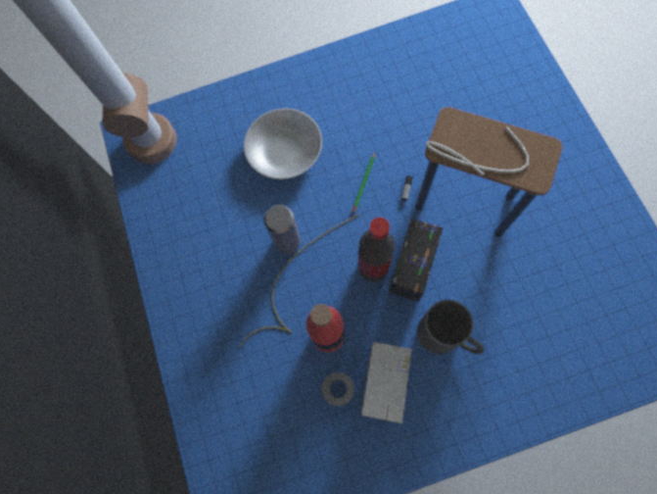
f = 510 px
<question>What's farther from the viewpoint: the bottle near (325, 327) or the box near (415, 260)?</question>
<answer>the box</answer>
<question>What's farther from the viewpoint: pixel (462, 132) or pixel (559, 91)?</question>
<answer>pixel (559, 91)</answer>
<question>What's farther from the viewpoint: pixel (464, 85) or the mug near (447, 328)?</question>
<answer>pixel (464, 85)</answer>
